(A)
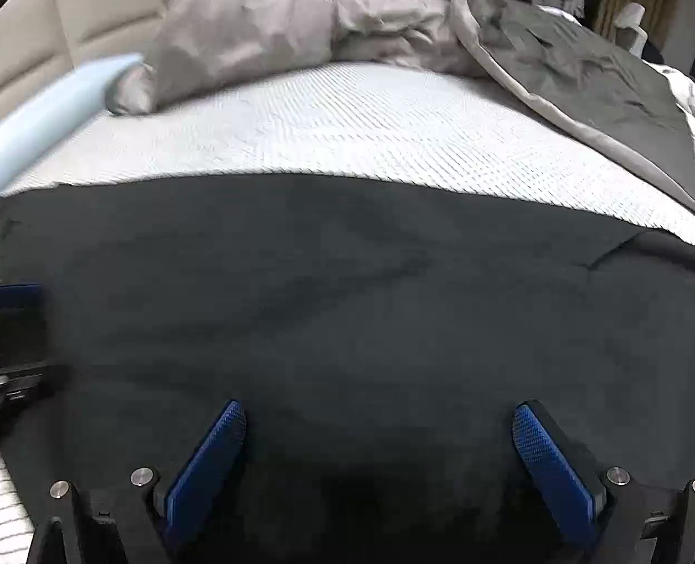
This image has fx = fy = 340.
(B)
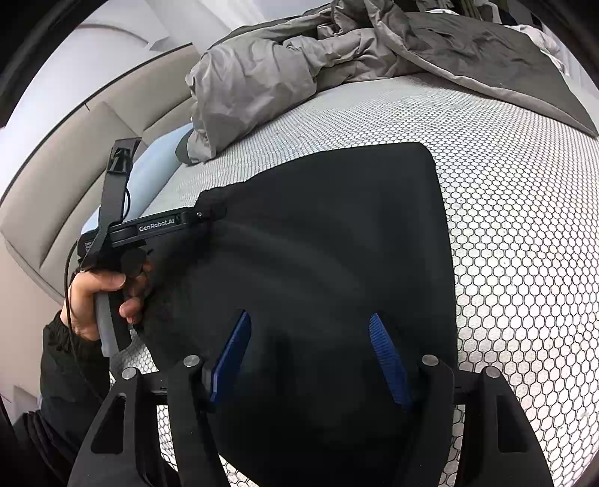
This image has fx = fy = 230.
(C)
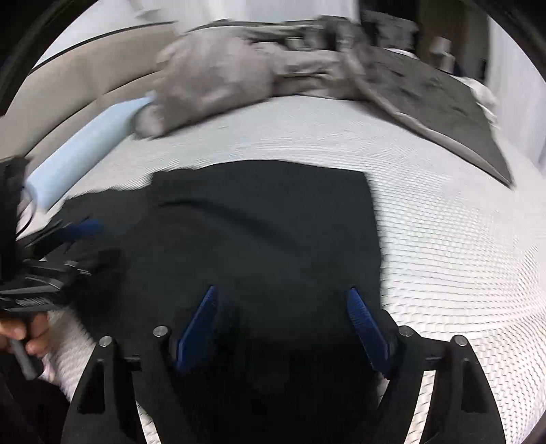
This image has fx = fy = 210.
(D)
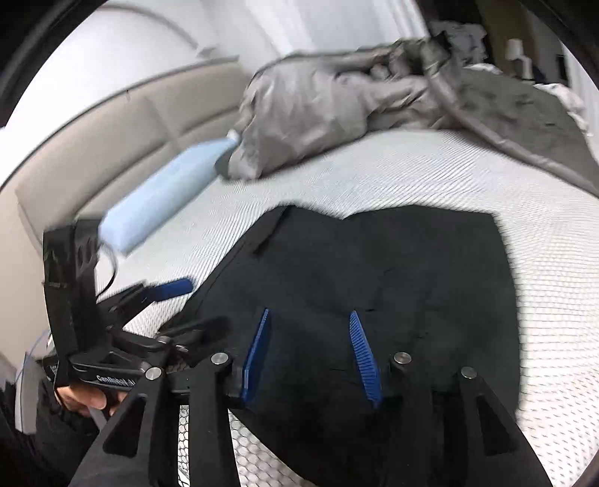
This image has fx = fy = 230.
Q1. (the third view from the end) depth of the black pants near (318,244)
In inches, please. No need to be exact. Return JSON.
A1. {"value_in": 7}

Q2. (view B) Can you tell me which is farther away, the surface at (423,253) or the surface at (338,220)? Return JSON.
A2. {"value": "surface at (338,220)"}

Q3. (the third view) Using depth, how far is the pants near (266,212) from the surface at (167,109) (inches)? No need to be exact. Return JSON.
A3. {"value_in": 20}

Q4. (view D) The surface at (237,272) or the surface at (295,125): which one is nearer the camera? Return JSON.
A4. {"value": "surface at (237,272)"}

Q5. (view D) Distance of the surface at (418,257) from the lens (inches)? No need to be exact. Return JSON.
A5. {"value_in": 8}

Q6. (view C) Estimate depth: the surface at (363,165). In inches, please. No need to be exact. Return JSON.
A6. {"value_in": 12}

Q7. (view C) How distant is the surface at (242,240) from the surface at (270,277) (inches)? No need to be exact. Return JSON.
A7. {"value_in": 2}

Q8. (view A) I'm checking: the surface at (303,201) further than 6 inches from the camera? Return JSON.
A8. {"value": true}

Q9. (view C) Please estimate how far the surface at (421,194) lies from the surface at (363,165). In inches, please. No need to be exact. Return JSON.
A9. {"value_in": 4}

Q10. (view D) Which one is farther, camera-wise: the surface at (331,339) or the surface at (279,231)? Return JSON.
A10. {"value": "surface at (279,231)"}

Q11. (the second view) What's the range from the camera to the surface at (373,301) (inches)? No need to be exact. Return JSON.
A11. {"value_in": 5}

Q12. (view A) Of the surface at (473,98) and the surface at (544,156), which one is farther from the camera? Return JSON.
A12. {"value": "surface at (473,98)"}

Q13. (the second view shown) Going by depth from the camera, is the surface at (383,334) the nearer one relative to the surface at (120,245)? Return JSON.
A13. {"value": true}

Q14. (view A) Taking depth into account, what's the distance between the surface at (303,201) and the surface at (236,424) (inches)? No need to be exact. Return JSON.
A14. {"value_in": 6}

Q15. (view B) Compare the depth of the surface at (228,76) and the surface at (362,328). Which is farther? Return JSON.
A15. {"value": "surface at (228,76)"}

